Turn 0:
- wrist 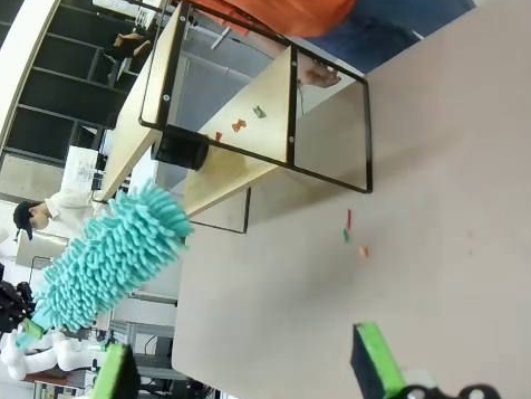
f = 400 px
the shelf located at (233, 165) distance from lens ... 0.671 metres
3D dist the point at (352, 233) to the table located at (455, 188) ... 0.197 metres
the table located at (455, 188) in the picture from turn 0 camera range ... 0.471 metres
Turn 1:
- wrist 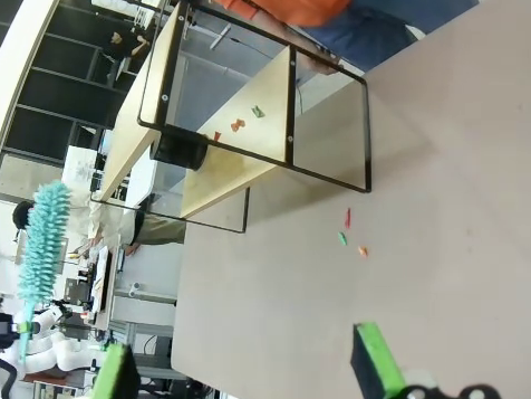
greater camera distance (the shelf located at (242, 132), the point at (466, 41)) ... The shelf located at (242, 132)
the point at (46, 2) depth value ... 5.055 metres
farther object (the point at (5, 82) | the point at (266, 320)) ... The point at (5, 82)
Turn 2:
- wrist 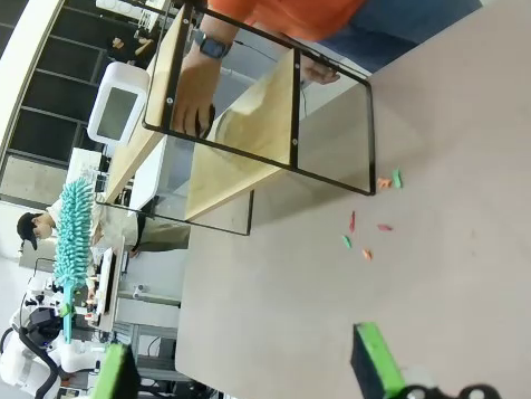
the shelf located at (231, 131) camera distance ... 0.730 metres
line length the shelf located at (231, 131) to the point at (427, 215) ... 0.387 metres
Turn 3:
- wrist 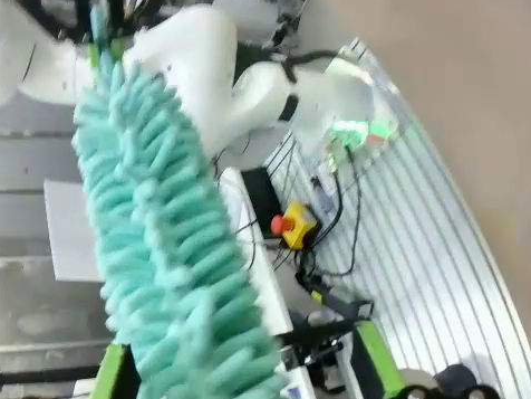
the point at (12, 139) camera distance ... 3.150 metres
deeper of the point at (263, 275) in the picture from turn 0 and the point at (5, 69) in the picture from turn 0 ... The point at (5, 69) in the picture from turn 0
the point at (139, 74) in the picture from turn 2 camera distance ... 0.559 metres
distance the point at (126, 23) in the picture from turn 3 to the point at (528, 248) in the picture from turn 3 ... 0.449 metres
